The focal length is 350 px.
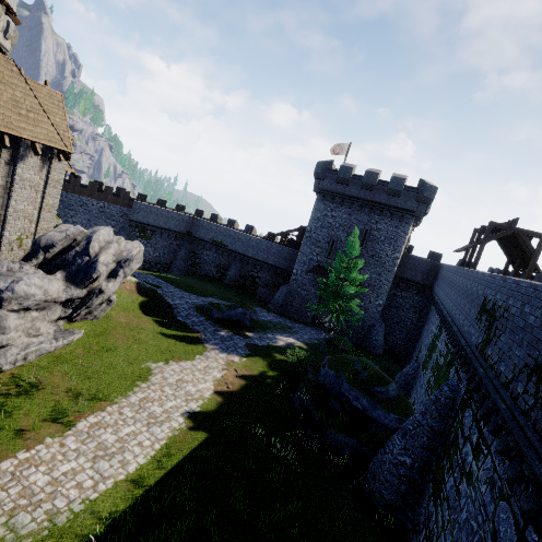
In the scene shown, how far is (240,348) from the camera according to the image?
84.4ft

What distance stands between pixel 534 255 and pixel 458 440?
15831 mm

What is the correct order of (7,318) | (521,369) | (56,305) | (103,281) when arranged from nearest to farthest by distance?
(521,369), (7,318), (56,305), (103,281)

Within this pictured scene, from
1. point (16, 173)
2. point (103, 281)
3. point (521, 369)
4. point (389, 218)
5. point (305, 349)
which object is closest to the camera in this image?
point (521, 369)

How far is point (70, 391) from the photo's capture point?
1454 cm

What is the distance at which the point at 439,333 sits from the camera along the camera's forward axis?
24.4 metres

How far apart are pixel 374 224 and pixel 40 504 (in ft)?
109

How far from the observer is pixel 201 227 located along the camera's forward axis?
46.9 meters

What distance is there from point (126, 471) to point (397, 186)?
31763mm

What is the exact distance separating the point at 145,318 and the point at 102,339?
551 cm

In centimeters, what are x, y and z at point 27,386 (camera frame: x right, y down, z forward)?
(-995, 468, 1365)

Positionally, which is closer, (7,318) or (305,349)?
(7,318)

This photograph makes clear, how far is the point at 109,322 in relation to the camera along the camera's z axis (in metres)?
21.3

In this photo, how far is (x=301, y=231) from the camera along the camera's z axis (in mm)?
43065

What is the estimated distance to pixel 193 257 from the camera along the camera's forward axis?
4813cm

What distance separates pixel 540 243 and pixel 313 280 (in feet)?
65.8

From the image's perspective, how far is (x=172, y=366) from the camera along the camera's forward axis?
19859 mm

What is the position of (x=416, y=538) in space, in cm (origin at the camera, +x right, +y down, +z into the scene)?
(489, 910, 1283)

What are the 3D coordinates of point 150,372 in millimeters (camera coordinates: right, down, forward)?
(-6549, 5384, 18486)

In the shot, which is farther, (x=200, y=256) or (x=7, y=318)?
(x=200, y=256)

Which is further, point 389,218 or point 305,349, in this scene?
point 389,218

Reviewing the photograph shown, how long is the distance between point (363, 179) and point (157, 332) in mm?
24537

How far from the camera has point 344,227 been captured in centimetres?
3715
